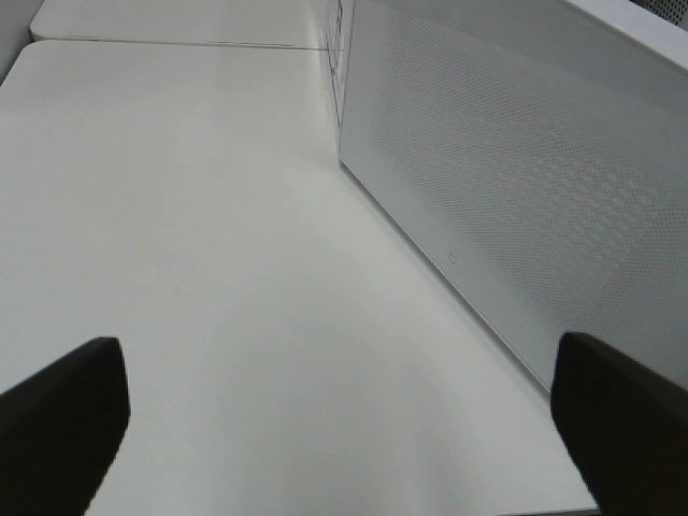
The white microwave at column 514, row 131 is positioned to the gripper's right.
To point straight at the white microwave at column 514, row 131, the robot's hand shifts in its camera picture up.
The white microwave at column 514, row 131 lies ahead of the gripper tips, along the gripper axis, by 0.219 metres.
